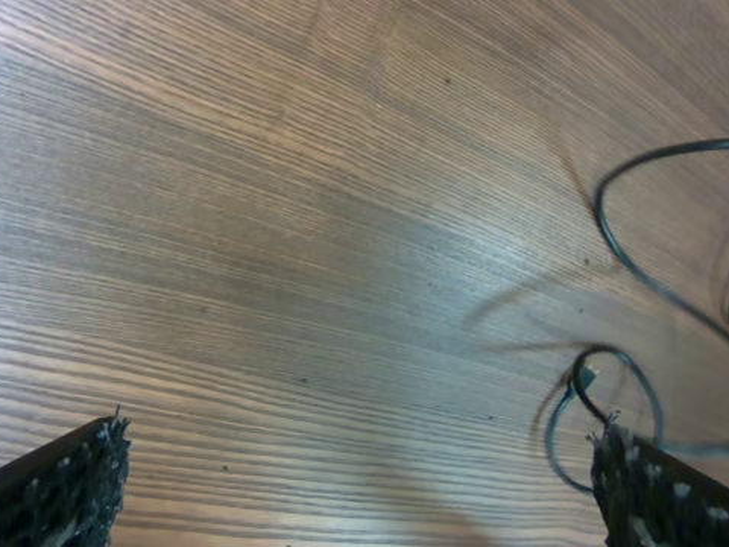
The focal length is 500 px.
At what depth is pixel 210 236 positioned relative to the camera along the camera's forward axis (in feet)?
0.85

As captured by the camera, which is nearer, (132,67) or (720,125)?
(132,67)

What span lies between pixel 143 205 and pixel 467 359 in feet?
0.77

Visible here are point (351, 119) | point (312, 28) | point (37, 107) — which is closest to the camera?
point (37, 107)

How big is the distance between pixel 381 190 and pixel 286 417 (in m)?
0.15

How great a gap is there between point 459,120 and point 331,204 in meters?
0.09

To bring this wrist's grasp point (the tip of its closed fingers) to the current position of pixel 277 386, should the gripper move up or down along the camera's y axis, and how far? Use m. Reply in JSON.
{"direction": "down", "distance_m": 0.035}

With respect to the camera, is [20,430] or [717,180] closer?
[20,430]

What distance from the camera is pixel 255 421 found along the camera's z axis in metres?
0.30

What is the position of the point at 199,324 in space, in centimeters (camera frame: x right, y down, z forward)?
(-9.1, 2.8, 27.2)

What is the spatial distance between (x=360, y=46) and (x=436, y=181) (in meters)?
0.09

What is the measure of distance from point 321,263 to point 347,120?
0.08 m

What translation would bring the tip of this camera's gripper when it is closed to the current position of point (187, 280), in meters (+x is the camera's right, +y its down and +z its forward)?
(-0.094, -0.030, 0.167)

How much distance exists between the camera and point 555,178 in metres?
0.33

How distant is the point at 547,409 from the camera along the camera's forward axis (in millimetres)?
404

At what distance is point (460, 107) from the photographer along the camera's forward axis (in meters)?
0.29

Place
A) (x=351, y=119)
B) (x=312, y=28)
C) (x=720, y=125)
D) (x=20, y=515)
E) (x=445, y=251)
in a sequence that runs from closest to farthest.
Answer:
(x=20, y=515), (x=312, y=28), (x=351, y=119), (x=445, y=251), (x=720, y=125)

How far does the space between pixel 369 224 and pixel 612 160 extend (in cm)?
18.7

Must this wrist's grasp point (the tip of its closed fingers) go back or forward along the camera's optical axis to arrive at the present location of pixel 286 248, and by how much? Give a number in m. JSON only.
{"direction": "forward", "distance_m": 0.182}

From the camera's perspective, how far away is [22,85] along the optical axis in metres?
0.21

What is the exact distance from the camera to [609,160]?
0.34 metres

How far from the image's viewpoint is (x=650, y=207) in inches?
14.73

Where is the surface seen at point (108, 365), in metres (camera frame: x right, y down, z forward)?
(-0.136, 0.049, 0.261)

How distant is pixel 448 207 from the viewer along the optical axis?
1.009ft

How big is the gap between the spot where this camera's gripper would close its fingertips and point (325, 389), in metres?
0.23

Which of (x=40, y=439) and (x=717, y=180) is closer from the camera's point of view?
(x=40, y=439)

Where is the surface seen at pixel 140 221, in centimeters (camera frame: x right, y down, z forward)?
(-11.1, -2.6, 24.4)
